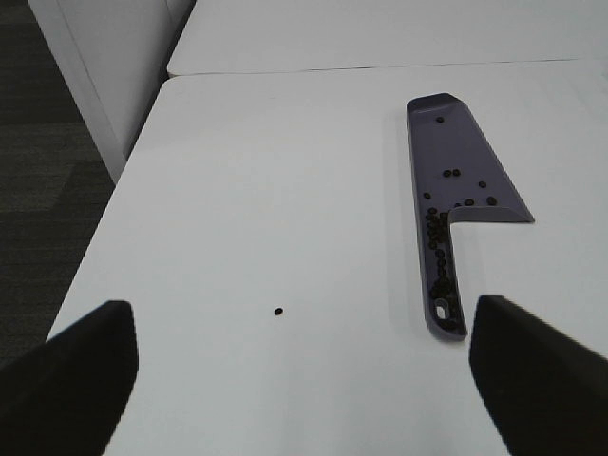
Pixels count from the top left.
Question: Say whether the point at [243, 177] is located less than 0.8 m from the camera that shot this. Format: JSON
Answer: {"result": true}

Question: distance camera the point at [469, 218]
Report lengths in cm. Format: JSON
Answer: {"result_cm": 45.3}

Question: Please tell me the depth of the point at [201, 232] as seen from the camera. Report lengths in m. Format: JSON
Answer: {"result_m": 0.467}

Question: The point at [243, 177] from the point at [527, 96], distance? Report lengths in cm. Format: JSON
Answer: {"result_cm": 35.9}

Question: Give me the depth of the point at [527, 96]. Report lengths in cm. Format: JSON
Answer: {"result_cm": 57.6}

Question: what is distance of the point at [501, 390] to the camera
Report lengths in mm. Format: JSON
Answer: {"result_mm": 107}

